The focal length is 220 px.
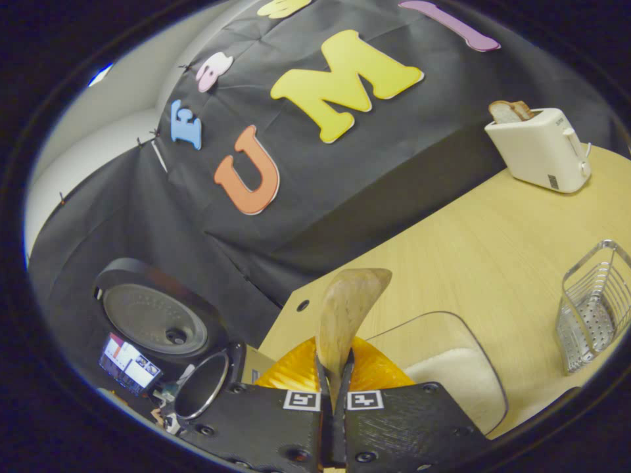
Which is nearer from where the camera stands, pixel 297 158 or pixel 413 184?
pixel 413 184

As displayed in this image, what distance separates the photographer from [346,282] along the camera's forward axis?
0.100 metres

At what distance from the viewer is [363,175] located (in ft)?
1.886

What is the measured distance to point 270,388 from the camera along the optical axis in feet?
0.219

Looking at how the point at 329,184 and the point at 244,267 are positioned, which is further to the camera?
the point at 244,267

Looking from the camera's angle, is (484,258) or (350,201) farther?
(350,201)

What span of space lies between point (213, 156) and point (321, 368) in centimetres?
95.3

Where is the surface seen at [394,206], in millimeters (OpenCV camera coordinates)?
(226, -103, 595)

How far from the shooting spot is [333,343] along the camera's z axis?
3.75 inches

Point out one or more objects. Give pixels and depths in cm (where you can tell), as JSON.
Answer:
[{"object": "wire chopstick holder", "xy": [597, 305]}, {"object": "white toaster", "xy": [541, 151]}, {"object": "wooden spoon", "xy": [346, 315], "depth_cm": 9.7}, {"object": "clear container", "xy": [439, 368]}]

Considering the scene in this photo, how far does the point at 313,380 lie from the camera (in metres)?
0.080

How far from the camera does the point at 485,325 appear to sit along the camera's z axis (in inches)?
7.36

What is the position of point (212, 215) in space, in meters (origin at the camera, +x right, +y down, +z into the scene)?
(-0.485, -0.124, 0.938)

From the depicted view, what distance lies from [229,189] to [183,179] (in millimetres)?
348

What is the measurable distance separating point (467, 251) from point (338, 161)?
43.2 cm

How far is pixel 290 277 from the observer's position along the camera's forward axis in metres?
0.964

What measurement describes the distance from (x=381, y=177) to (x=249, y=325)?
38.58 inches

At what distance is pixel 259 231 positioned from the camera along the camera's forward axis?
86.3cm
